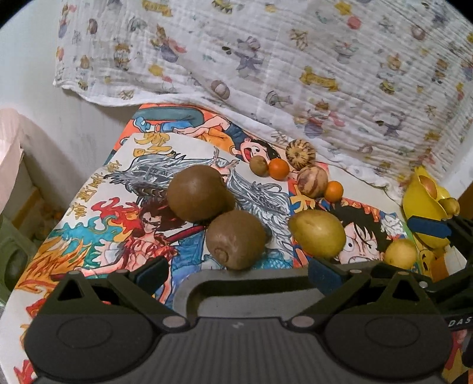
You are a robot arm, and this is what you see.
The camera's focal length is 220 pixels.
Looking from the camera, where would a wedge on the green lemon stop it from drifting sideways into the kiwi, left or right? left
To touch the green lemon and then the kiwi, should the gripper travel to the left or right? left
